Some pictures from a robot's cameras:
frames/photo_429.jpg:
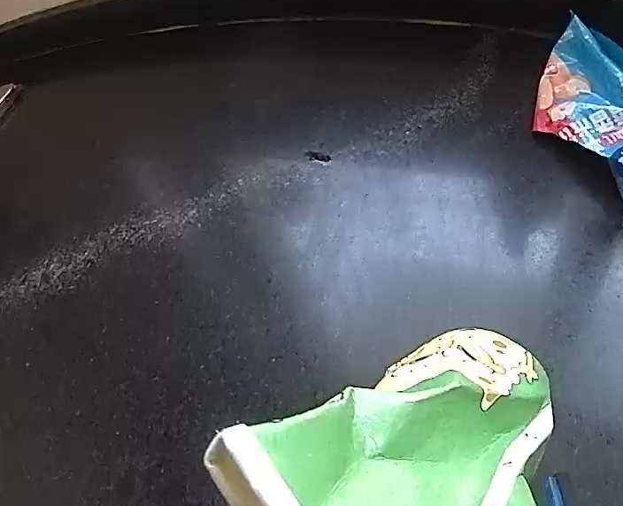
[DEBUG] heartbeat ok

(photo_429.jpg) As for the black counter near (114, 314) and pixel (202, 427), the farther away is the black counter near (114, 314).
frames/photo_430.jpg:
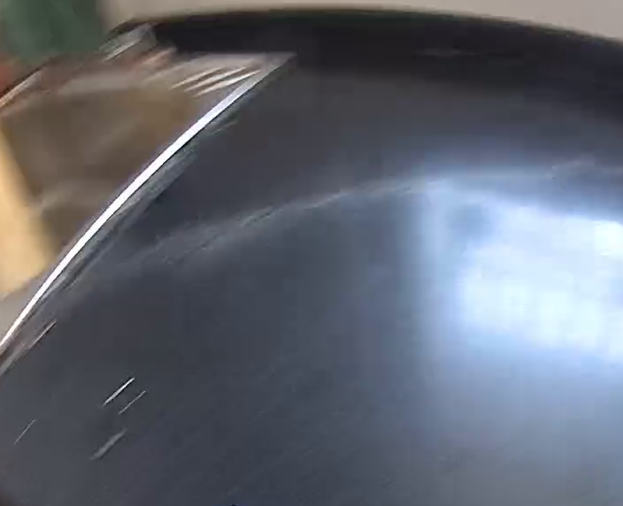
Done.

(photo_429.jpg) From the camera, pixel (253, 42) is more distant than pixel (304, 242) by 12.5 cm.
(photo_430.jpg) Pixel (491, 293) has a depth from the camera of 27.9 cm.
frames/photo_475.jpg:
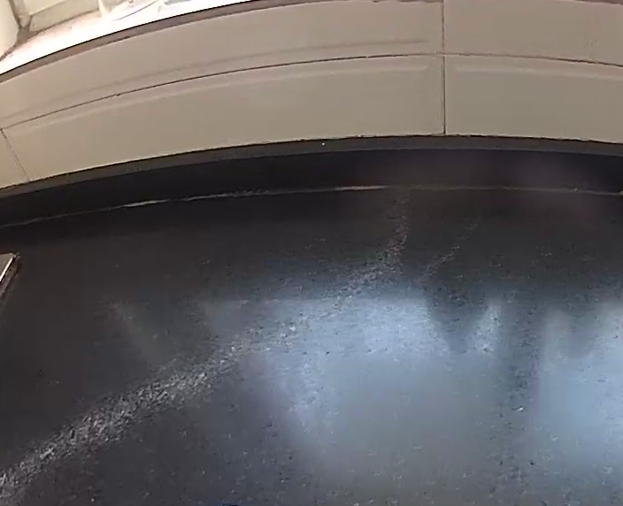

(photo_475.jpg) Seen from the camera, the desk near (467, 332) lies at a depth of 34.1 cm.
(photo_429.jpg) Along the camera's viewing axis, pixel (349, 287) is 23.0 cm out.
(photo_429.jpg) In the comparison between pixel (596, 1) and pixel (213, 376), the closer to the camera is pixel (213, 376).
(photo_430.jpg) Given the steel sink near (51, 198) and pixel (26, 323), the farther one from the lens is the steel sink near (51, 198).
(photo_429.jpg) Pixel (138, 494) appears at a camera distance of 19.7 cm.
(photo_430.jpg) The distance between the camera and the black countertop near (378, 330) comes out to 27.5 cm.
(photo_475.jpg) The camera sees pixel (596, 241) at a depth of 37.3 cm.
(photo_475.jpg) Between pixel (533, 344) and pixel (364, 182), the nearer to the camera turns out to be pixel (533, 344).
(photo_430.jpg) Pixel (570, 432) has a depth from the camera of 21.1 cm.
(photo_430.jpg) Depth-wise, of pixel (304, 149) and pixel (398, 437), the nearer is pixel (398, 437).
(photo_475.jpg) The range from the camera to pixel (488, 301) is 35.5 cm.
